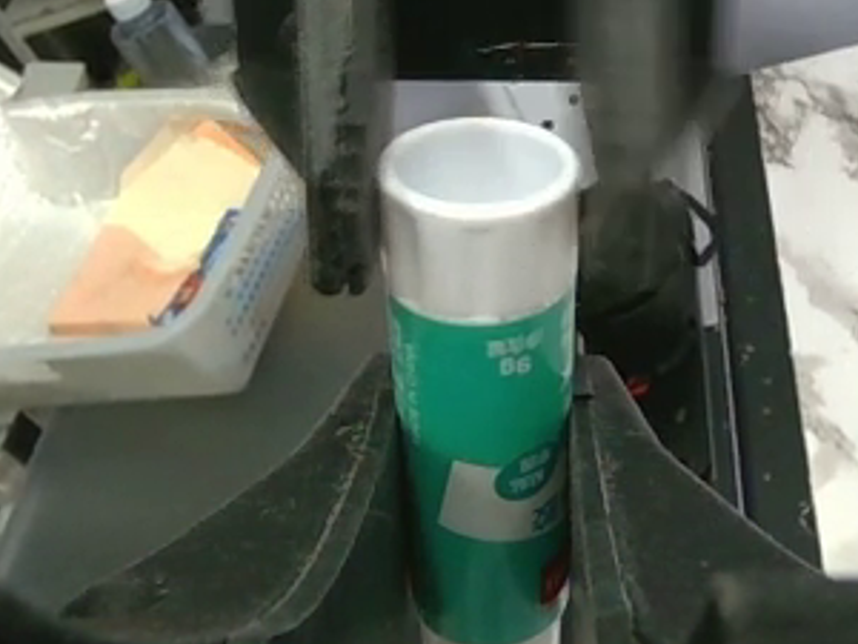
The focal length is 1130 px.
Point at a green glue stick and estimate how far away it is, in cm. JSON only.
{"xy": [481, 216], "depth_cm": 10.1}
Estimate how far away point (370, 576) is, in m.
0.077
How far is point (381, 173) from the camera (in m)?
0.106
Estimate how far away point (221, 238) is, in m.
0.825
